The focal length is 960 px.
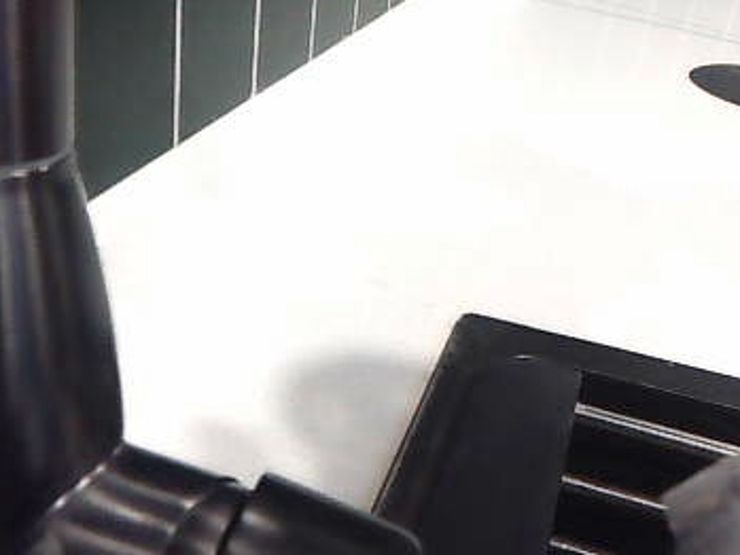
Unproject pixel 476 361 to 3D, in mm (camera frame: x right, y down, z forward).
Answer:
(41, 32, 367)

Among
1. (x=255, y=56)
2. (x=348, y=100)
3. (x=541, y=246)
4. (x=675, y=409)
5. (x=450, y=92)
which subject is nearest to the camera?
(x=675, y=409)

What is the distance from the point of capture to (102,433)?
0.162 metres

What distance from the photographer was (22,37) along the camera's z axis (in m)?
0.131

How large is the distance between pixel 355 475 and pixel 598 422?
102mm

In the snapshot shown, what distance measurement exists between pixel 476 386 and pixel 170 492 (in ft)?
0.671

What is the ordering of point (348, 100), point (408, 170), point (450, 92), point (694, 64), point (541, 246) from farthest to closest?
point (694, 64) > point (450, 92) > point (348, 100) > point (408, 170) > point (541, 246)

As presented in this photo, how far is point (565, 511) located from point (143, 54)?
23.1 cm

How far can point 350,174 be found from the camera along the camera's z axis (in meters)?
0.538

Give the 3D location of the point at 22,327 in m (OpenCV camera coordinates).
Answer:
(-0.050, 0.007, 0.144)

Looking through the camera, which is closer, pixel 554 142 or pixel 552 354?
pixel 552 354

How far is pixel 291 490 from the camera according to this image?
0.163 metres

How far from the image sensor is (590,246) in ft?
1.602

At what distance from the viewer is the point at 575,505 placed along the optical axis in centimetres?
37.1

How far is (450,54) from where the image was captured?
31.19 inches

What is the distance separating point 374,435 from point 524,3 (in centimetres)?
78.3

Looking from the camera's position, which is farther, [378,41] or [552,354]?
[378,41]

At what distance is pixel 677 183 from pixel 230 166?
291 millimetres

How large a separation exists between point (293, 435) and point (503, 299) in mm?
139

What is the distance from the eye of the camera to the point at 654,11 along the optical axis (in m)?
1.062

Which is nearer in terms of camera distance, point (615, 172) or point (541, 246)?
point (541, 246)

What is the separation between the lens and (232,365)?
14.14 inches

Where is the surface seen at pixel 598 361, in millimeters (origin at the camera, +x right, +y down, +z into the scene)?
(91, 33, 380)
